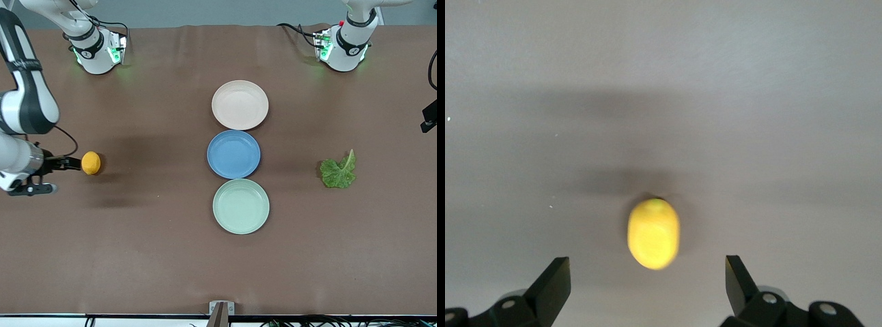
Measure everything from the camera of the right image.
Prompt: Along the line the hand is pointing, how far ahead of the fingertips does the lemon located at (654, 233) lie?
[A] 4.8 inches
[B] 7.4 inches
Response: [A] 4.8 inches

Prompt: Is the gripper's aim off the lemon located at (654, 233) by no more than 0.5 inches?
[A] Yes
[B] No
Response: [B] No

